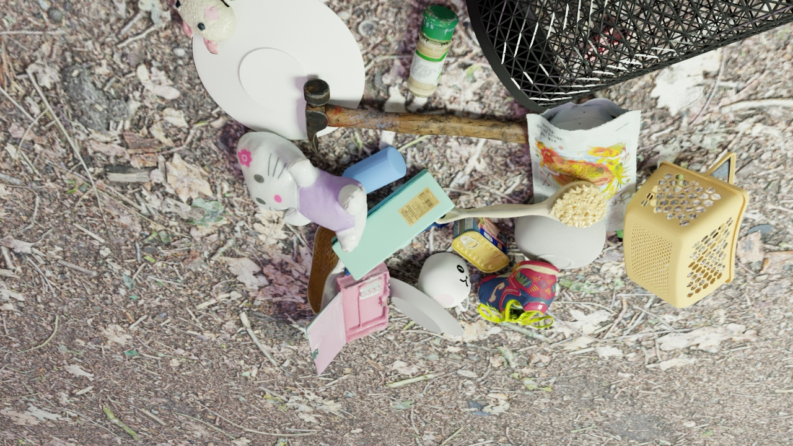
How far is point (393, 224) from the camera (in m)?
0.806
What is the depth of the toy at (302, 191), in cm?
81.6
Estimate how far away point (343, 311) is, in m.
0.981
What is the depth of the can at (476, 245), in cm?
90.6
